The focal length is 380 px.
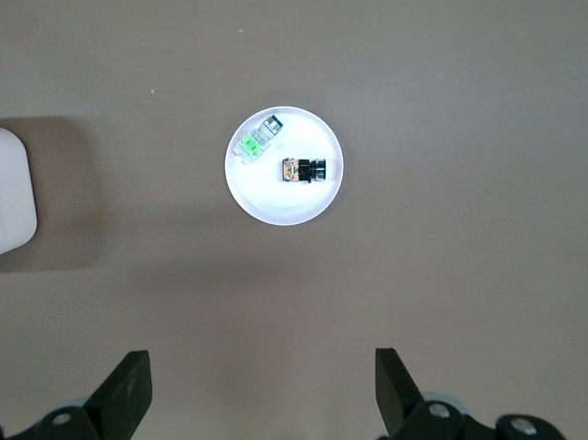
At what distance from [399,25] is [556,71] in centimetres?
24.6

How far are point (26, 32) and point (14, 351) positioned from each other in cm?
55.0

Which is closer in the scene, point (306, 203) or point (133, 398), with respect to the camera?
point (133, 398)

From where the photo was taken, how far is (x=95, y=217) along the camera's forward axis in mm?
633

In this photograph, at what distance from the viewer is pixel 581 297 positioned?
0.632 metres

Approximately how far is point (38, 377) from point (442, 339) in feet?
2.380

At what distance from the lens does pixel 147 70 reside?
1.938 ft

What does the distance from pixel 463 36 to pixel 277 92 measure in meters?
0.291

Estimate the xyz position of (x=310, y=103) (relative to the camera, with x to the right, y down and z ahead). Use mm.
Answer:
(26, -182, 593)

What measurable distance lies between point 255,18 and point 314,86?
135 millimetres

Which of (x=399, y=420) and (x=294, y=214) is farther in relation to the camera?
(x=294, y=214)

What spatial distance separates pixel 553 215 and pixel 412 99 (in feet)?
0.964

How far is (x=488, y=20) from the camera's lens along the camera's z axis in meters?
0.565

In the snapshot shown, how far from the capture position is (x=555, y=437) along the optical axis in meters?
0.093

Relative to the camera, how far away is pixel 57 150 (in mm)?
616

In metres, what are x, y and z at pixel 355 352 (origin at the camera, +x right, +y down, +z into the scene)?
(0.105, 0.229, 0.660)

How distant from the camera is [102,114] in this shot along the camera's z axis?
60.4 centimetres

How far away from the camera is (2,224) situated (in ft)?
1.751

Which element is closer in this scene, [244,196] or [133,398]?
[133,398]

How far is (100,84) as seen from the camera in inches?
23.47

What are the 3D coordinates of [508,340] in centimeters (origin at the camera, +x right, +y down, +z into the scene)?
(36.2, 20.5, 64.8)
